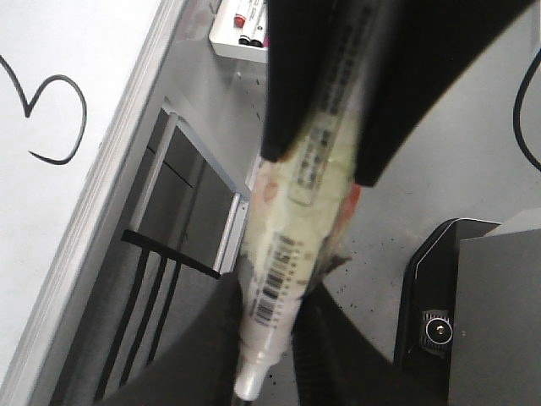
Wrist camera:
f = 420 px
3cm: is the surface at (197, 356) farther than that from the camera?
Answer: yep
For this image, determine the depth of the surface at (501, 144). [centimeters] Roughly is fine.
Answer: 112cm
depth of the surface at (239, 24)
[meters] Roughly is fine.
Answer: 0.52m
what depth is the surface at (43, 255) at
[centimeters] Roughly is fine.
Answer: 28cm
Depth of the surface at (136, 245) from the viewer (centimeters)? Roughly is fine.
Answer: 42cm
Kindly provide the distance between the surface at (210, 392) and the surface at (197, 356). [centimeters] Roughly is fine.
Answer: 1cm
